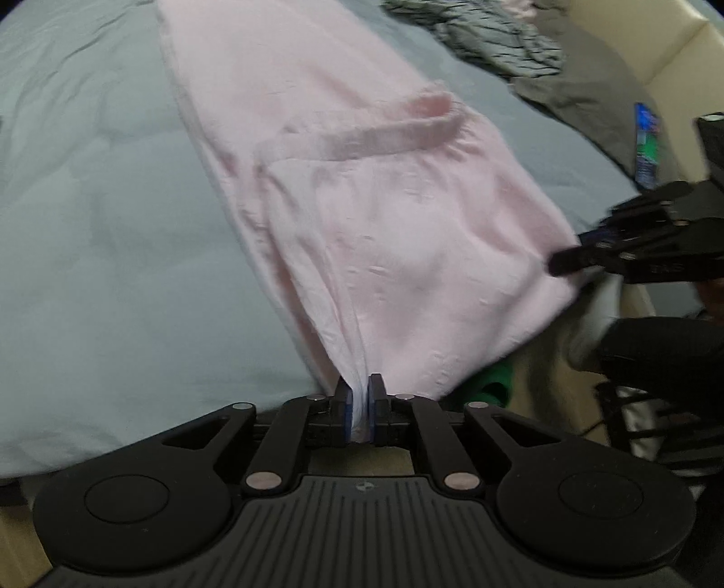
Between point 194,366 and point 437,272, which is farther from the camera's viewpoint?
point 437,272

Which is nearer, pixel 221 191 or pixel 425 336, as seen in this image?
pixel 425 336

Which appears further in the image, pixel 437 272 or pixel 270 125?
pixel 270 125

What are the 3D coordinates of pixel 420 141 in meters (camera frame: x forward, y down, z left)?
(0.206, -0.108, -0.038)

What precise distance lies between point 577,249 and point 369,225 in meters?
0.145

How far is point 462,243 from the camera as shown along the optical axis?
7.78 inches

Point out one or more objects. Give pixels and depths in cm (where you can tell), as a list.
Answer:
- phone (647, 145)
- grey-blue bed sheet (104, 226): 16.4 cm

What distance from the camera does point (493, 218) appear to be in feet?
0.675

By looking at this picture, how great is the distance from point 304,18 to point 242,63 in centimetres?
14.0

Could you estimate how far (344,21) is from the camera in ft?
1.019

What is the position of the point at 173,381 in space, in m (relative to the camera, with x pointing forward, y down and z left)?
(0.154, 0.041, 0.101)

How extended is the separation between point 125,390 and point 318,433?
12.7 centimetres

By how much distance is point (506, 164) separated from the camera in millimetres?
214

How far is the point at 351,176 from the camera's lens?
0.195 metres

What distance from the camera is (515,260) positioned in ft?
0.661

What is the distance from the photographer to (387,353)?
161mm

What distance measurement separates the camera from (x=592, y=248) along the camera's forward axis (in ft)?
0.619

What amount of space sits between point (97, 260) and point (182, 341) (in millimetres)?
80
